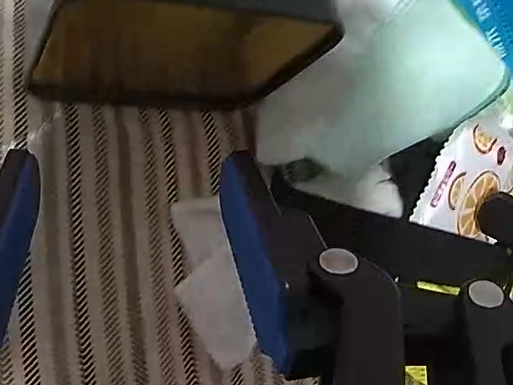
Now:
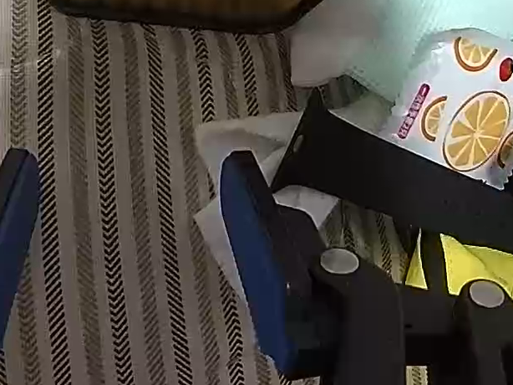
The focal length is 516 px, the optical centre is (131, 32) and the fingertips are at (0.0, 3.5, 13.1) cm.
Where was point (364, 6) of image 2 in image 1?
[325, 88]
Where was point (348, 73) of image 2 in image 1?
[309, 155]
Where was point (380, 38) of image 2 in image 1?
[340, 119]
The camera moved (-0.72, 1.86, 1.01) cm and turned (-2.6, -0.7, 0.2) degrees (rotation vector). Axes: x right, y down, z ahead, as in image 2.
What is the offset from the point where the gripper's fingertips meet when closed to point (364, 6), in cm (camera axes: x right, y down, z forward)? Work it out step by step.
Same point in image 1: (325, 88)
Lens distortion: too large to triangulate
Depth: about 14.5 cm
Right of the camera: about 7.1 cm
Down from the camera: about -0.8 cm
Offset = (right, down, depth) - fingertips = (7.1, -0.8, 14.5) - (0.0, 3.5, 13.1) = (7.1, -4.3, 1.4) cm
If I closed now, would that point be between the fingertips? no
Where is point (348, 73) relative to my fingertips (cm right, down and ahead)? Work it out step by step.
Same point in image 1: (309, 155)
Lens distortion: too large to triangulate
Depth: about 14.5 cm
Right of the camera: about 6.5 cm
Down from the camera: about 1.2 cm
Offset = (right, down, depth) - fingertips = (6.5, 1.2, 14.5) - (0.0, 3.5, 13.1) = (6.5, -2.3, 1.4) cm
If I closed now, would that point be between the fingertips? no
